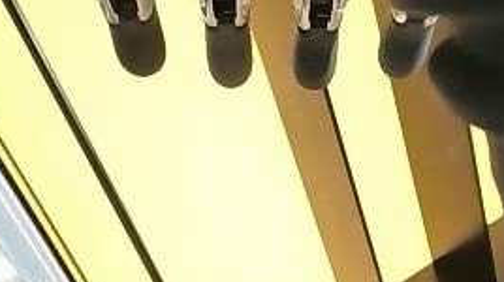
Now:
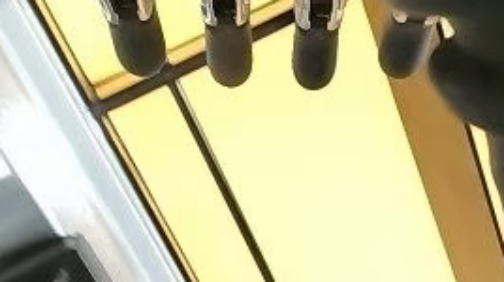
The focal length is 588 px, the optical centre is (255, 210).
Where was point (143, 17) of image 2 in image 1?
on the gripper
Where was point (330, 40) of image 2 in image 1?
on the gripper
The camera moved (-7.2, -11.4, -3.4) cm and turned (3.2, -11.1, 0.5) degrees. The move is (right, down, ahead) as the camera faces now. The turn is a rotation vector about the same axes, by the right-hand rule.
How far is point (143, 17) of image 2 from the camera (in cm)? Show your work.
In image 1: it moves with the camera, so can't triangulate
Depth by eye: about 15.6 cm
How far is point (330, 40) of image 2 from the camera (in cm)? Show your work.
In image 1: it moves with the camera, so can't triangulate
Depth by eye: about 17.4 cm
